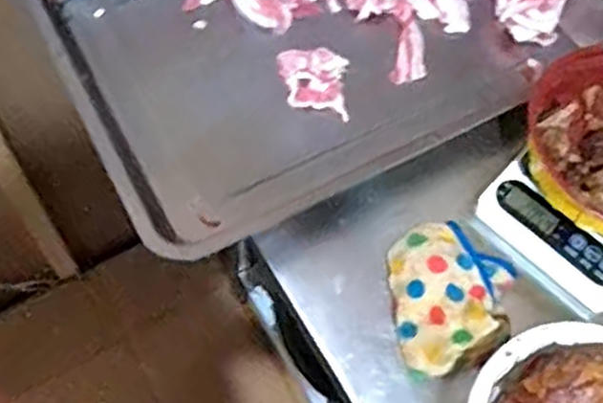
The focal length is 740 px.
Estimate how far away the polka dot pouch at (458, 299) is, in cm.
56.7
